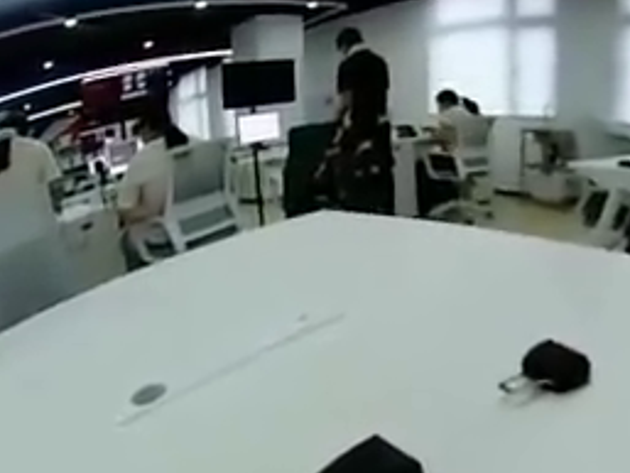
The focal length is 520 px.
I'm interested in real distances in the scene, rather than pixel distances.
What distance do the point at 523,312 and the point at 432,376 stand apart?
17.7 cm

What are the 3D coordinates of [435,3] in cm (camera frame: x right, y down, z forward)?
(100.8, -242.0, 485.8)

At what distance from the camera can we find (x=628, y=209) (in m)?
1.94

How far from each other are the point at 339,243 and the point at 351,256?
0.11m

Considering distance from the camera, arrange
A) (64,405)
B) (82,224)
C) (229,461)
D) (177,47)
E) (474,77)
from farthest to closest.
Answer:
(177,47) > (474,77) > (82,224) > (64,405) > (229,461)

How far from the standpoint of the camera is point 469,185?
13.016 ft

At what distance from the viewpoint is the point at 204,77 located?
6311 millimetres

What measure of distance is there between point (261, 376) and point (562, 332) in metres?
0.32

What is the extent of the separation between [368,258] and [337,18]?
227.02 inches

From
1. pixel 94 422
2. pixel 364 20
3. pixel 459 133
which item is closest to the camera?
pixel 94 422

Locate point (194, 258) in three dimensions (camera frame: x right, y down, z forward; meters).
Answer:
(-0.255, 0.035, 1.085)

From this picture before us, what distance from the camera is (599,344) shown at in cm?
45.6

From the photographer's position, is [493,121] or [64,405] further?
[493,121]

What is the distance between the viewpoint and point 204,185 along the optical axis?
285.9 cm

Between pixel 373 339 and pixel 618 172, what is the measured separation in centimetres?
169.5

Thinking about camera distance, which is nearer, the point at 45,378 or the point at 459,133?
the point at 45,378

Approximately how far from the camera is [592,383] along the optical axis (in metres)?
0.39

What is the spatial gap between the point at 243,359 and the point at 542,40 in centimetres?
441.4

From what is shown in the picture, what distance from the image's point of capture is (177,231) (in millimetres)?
2689

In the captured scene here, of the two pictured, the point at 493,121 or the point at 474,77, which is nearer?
the point at 493,121

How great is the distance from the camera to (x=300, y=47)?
623.1 cm

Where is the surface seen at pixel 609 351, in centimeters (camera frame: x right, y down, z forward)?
(28.5, 10.5, 43.9)

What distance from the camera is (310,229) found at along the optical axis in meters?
1.16
